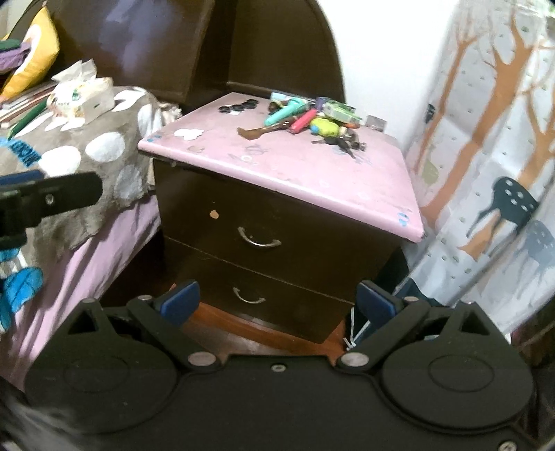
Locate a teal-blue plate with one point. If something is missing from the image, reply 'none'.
none
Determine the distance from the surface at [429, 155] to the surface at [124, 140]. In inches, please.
21.7
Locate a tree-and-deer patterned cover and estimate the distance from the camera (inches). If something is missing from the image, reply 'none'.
[485, 138], 9.3 inches
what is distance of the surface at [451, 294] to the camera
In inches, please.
13.1
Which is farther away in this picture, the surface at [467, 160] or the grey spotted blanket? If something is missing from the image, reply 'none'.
grey spotted blanket
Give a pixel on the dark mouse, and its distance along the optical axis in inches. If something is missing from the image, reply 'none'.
none
